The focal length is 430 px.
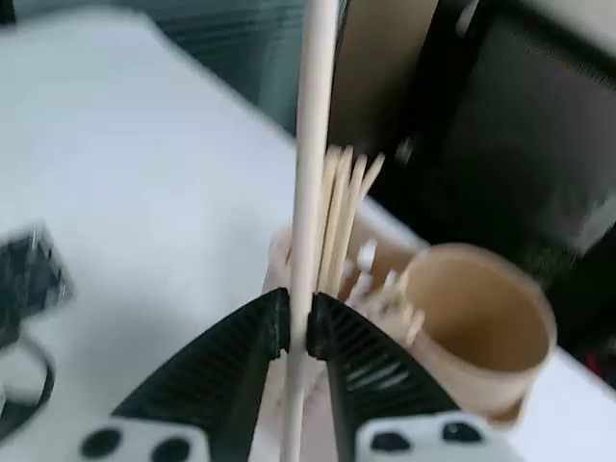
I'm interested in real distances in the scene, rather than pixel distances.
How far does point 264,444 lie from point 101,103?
1.345 ft

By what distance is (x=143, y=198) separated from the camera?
424mm

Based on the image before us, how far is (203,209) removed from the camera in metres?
0.436

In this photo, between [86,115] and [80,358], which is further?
[86,115]

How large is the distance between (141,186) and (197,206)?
58 millimetres

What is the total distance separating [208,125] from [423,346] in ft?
1.335

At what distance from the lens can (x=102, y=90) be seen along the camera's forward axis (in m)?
0.515

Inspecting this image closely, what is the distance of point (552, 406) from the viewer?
15.35 inches

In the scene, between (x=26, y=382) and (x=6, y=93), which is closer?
(x=26, y=382)

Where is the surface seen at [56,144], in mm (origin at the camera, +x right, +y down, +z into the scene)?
(-262, -87, 437)

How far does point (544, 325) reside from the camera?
24.0cm

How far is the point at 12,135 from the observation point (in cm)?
43.1

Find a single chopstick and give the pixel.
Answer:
[316,144]

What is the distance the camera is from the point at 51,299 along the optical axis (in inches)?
13.34

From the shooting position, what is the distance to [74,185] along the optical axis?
41.2cm

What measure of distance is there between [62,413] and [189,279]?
0.134 metres

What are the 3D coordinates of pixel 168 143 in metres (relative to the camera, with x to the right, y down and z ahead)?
(-0.165, -0.097, 0.483)
